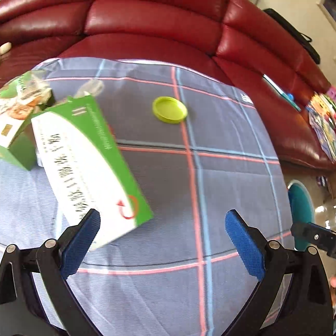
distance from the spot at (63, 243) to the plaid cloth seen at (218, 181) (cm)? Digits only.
20.4
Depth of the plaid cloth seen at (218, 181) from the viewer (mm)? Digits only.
222
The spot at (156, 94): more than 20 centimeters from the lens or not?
Yes.
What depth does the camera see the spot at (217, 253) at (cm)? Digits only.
17.5
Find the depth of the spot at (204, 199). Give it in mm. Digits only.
203
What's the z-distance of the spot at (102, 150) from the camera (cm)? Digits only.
13.8
